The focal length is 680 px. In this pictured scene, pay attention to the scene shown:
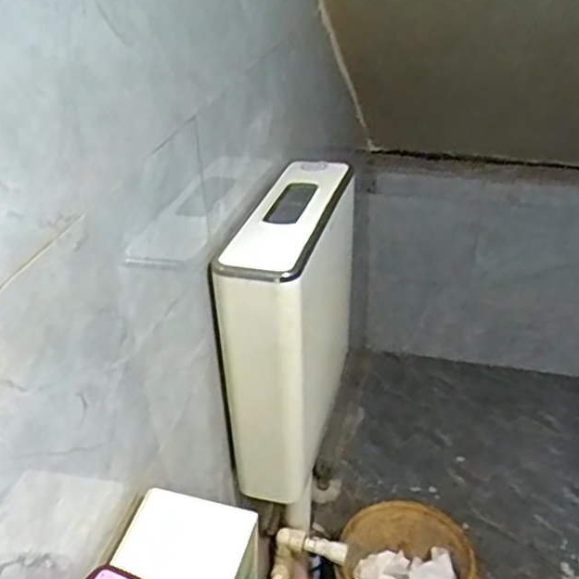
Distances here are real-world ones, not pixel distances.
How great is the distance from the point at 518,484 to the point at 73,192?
63.88 inches

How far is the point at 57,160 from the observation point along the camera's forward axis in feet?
1.655

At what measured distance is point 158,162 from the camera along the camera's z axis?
66.4 centimetres

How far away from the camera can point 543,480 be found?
1.838m

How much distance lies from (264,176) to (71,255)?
53.2 centimetres

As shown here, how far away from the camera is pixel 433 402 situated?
2.094 metres

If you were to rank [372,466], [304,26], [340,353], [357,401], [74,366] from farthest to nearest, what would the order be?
[357,401] > [372,466] > [304,26] > [340,353] > [74,366]

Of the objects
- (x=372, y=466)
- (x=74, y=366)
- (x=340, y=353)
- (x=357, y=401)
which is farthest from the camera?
(x=357, y=401)

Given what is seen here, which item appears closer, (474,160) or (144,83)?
(144,83)

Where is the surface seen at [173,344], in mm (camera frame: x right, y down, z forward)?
(-124, 60, 732)

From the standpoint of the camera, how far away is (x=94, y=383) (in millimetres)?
574

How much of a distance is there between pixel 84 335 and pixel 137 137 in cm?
18.8

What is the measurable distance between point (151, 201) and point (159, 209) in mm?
21

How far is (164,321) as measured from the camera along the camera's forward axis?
2.285ft

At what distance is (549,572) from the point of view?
1567 mm

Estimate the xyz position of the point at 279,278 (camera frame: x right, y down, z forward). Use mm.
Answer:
(-11, -12, 777)

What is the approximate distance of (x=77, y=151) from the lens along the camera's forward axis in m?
0.529

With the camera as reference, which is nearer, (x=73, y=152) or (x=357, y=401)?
(x=73, y=152)

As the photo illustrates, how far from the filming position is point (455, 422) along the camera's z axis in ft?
6.665

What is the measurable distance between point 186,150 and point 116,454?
32.2 cm

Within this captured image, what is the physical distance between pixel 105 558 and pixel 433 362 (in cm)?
171.4

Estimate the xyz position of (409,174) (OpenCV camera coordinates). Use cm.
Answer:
(33.9, -32.2, 195.0)

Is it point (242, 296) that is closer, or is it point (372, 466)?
point (242, 296)
